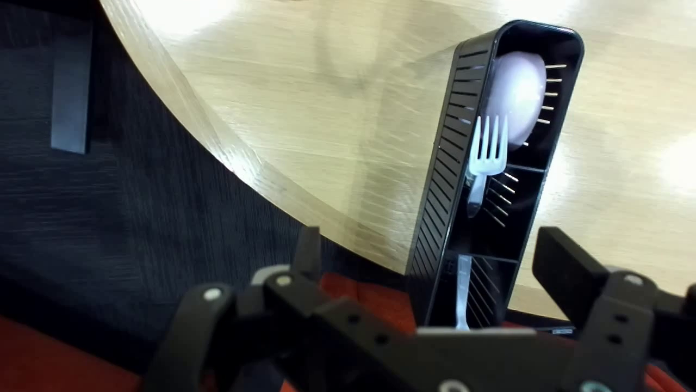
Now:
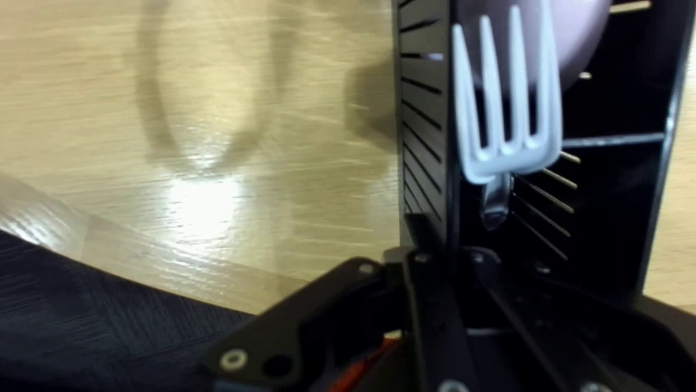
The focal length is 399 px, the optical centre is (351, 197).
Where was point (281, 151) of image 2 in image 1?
[373, 149]
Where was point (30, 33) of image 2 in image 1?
[271, 65]
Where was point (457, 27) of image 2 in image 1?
[479, 116]
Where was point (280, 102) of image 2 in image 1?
[379, 124]
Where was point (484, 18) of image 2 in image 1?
[487, 116]
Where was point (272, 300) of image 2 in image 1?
[344, 232]
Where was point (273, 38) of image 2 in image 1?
[386, 92]
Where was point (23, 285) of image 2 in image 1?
[83, 220]
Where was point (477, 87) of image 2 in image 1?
[481, 138]
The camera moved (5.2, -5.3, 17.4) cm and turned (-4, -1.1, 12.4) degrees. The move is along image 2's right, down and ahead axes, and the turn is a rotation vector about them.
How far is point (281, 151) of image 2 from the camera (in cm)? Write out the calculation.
In image 1: (373, 149)
Lens distortion: small
Corrected for the turn = (373, 149) rotated by (4, 1.1, -12.4) degrees = (367, 116)
Parallax in x = 367 - 281 = 86 px
Pixels from centre = 367 - 351 = 16 px
Depth = (focal length * move right - pixels from centre * move ahead) / parallax = (399 * 5.2 - 16 * 17.4) / 86 = (2074.8 - 278.4) / 86 = 1796.4 / 86 = 20.9 cm
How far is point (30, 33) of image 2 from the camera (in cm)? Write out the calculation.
In image 1: (271, 65)
Lens distortion: small
Corrected for the turn = (271, 65) rotated by (4, 1.1, -12.4) degrees = (247, 54)
Parallax in x = 247 - 30 = 217 px
Pixels from centre = 247 - 351 = -104 px
Depth = (focal length * move right - pixels from centre * move ahead) / parallax = (399 * 5.2 - (-104) * 17.4) / 217 = (2074.8 - (-1809.6)) / 217 = 3884.4 / 217 = 17.9 cm
